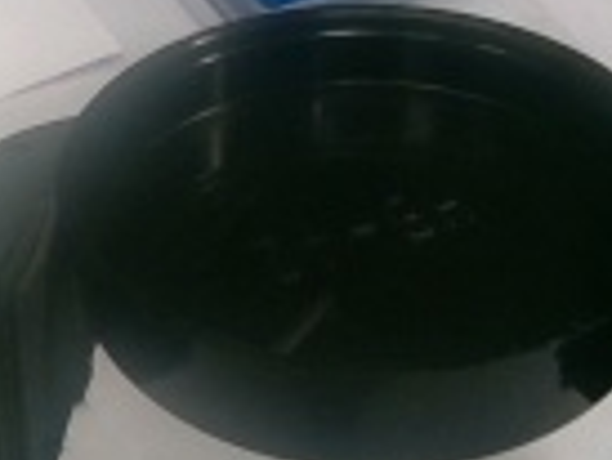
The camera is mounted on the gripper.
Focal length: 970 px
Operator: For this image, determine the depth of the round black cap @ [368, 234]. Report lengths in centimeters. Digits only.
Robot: 10.8
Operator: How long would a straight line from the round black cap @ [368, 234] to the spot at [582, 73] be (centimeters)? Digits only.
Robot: 3.4
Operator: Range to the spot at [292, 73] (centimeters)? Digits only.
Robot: 13.1
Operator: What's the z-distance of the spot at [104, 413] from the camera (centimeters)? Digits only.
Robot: 16.9
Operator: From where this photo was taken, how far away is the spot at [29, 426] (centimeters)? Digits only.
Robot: 8.0
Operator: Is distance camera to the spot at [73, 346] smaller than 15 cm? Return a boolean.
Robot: True
